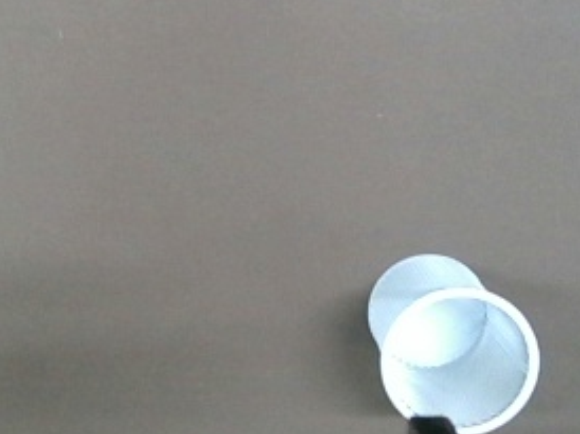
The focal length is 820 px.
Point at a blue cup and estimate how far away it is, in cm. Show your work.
Location: (458, 356)
Endpoints: (373, 292), (520, 411)
Size in pixels = sqrt((520 - 373)^2 + (411 - 292)^2) = 189 px
True size: about 11.8 cm
Distance = focal length * true size / size in pixels = 820 * 11.8 / 189 = 51.2 cm
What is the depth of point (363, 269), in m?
0.56
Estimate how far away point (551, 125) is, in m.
0.54
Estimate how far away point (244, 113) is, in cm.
55.2
